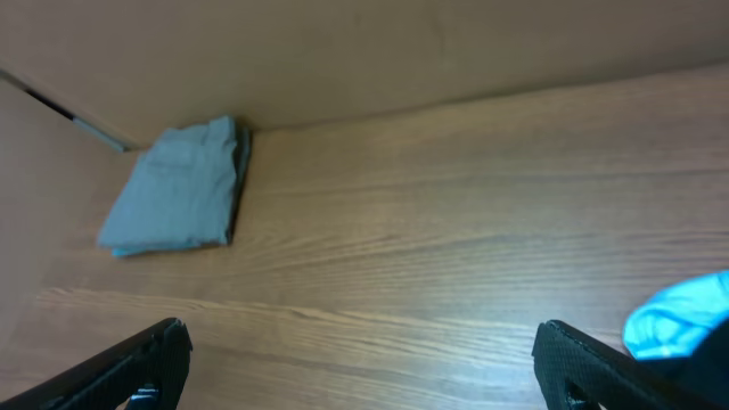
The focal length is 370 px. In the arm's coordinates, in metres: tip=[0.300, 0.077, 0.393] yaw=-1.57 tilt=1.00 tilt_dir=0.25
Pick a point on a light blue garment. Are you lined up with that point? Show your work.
Light blue garment: pixel (672, 324)
Going straight down, the gripper lands at: (484, 400)
Gap right in the image ≈ 0.200 m
Gap up in the image ≈ 0.068 m
Image right, in the arm's axes = (cos(yaw), sin(yaw)) = (cos(-1.57), sin(-1.57)) = (0.001, -1.000)
Image up, in the arm's axes = (-sin(yaw), cos(yaw)) = (1.000, 0.001)
Move = gap right × image right + gap up × image up = 0.200 × (0.001, -1.000) + 0.068 × (1.000, 0.001) = (0.068, -0.200) m
Target = tip + move = (0.300, 0.077) + (0.068, -0.200) = (0.368, -0.123) m
Distance to move = √(0.068² + (-0.200)²) = 0.211 m
Lined up (within 0.02 m)? 0.211 ≥ 0.02, so no
